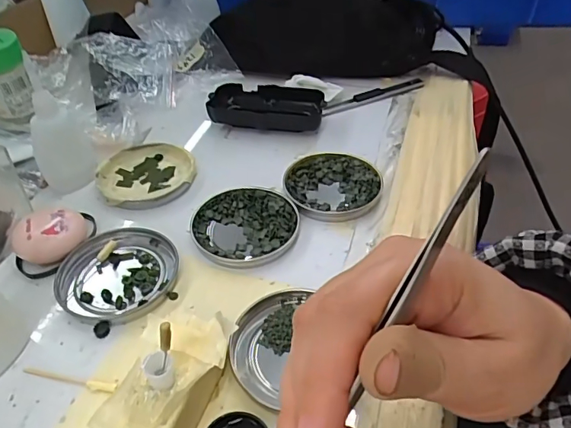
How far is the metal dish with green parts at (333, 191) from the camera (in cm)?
39.0
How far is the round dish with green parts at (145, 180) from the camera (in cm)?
40.9
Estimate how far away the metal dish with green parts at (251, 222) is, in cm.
35.8
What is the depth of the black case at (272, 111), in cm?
46.9
